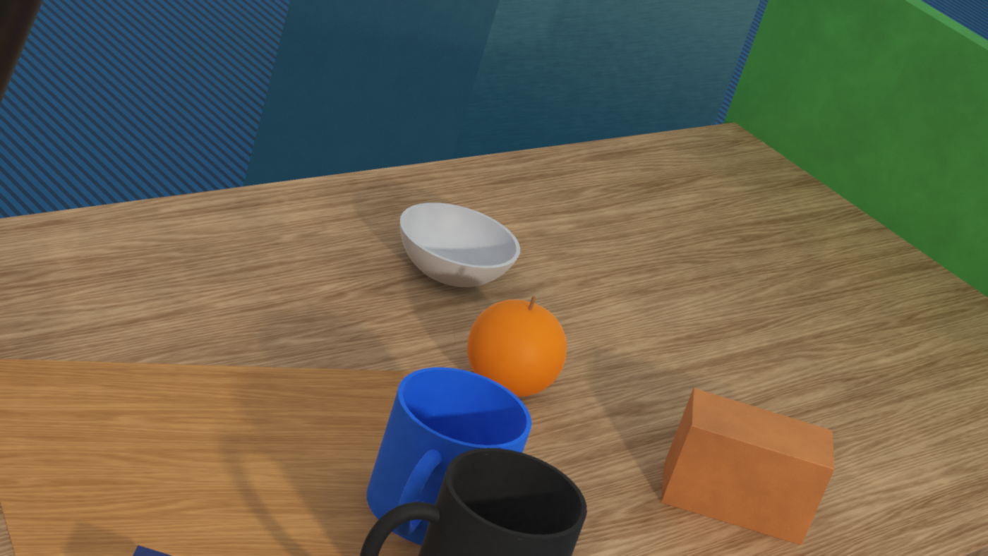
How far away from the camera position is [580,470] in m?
1.424

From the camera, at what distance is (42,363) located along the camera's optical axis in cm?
135.6

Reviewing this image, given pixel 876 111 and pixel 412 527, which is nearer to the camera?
pixel 412 527

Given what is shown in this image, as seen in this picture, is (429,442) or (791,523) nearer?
(429,442)

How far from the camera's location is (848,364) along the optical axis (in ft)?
5.456

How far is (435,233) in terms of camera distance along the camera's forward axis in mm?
1630

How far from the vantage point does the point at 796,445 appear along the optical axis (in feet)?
4.604

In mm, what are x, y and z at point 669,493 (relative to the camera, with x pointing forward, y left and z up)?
(1414, -116, -142)

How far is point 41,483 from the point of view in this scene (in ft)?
4.099

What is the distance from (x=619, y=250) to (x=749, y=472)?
36.1 centimetres

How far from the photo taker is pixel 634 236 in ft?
5.750

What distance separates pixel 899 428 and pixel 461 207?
1.211ft

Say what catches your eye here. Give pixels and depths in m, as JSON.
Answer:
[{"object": "block", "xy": [748, 466], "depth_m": 1.398}, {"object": "mug", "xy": [430, 452], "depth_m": 1.265}]

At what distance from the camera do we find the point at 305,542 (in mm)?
1271

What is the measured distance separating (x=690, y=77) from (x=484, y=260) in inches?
51.70

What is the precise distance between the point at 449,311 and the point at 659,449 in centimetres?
19.3

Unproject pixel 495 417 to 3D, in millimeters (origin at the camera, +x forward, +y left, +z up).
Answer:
(1342, -1, -87)

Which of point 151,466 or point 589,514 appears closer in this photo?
point 151,466
